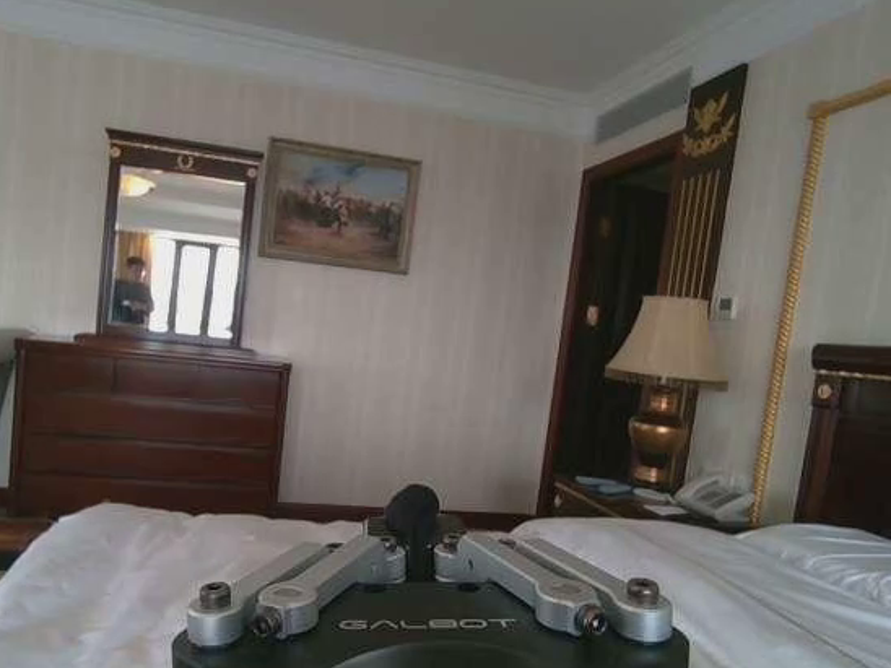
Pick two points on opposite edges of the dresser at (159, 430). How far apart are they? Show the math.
Actual span ≈ 113.0 cm
Edges: (15, 424), (281, 436)
Apparent span = √((281 − 15)² + (436 − 424)²) = 266 px
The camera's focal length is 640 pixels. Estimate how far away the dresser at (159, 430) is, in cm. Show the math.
Distance from the camera = focal length × actual span / apparent span = 640 × 113.0 / 266 = 271.9 cm
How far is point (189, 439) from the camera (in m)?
2.87
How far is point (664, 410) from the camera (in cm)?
243.0
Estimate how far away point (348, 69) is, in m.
3.30
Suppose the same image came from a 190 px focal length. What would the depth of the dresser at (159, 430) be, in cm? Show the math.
Distance from the camera = focal length × actual span / apparent span = 190 × 113.0 / 266 = 80.7 cm
